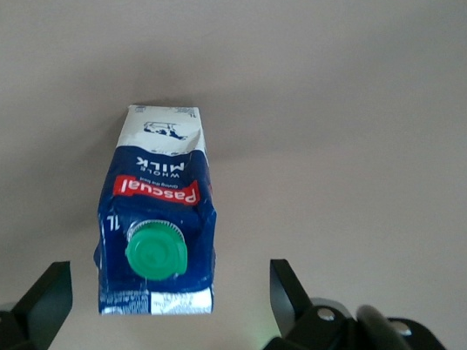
Operator: What gripper opening do I need for the dark blue milk carton at <154, 257>? Answer in cm. Number only.
Robot: 7.1
Operator: How far does the dark blue milk carton at <154, 257> lie from the point of view of this shot? Answer in cm. Number only.
Robot: 19.0
